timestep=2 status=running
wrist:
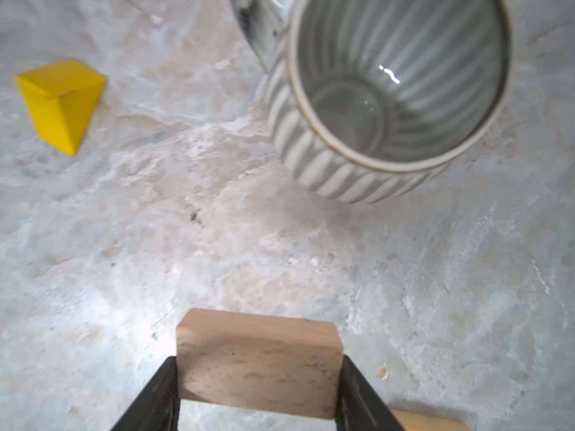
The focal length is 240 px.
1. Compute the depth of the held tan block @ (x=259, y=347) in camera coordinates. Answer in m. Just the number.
0.082
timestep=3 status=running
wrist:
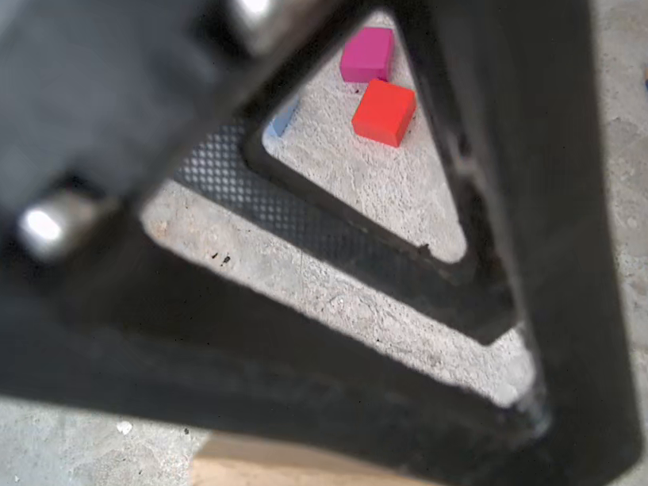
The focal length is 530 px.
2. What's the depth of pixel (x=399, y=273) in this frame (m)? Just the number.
0.101
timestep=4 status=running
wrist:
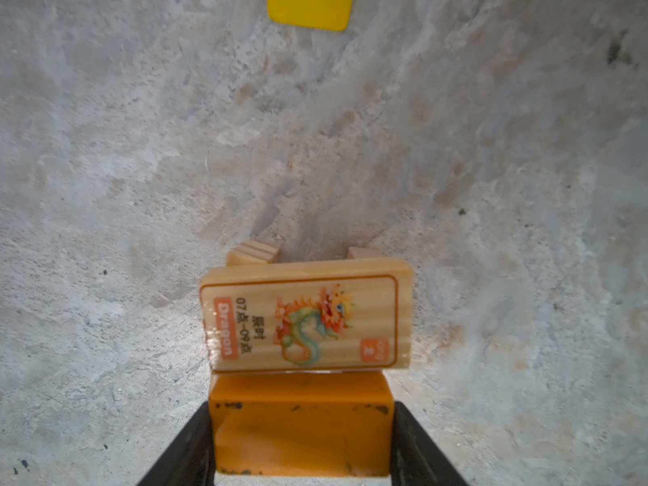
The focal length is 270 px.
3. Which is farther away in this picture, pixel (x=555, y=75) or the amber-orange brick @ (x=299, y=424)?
pixel (x=555, y=75)
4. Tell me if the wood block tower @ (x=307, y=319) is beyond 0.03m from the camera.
Yes
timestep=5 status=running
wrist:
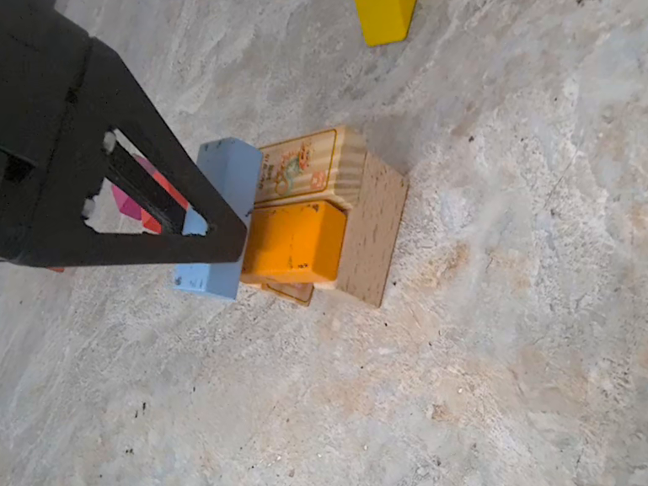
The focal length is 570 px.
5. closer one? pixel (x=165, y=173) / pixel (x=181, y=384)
pixel (x=165, y=173)
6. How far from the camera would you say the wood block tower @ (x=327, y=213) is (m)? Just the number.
0.246
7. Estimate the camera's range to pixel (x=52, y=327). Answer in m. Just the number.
0.509
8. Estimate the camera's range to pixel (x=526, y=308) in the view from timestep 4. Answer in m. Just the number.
0.126
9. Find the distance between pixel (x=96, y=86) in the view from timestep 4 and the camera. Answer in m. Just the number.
0.105
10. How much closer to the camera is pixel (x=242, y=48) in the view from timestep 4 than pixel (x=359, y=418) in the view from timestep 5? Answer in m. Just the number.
0.146
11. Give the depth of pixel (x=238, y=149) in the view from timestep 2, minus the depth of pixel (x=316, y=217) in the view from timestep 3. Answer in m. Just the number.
0.073
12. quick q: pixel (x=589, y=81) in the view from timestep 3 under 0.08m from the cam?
Yes
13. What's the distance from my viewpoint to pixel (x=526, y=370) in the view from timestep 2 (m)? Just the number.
0.195
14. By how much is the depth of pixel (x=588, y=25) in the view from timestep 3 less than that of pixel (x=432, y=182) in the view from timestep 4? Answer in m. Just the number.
0.078
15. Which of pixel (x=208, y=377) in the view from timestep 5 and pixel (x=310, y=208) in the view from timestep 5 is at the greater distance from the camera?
pixel (x=208, y=377) in the view from timestep 5
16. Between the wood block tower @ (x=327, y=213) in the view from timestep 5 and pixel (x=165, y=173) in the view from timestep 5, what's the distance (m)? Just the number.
0.058
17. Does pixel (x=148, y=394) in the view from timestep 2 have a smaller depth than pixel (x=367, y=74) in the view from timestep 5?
Yes
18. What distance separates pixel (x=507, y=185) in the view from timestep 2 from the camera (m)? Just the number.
0.192
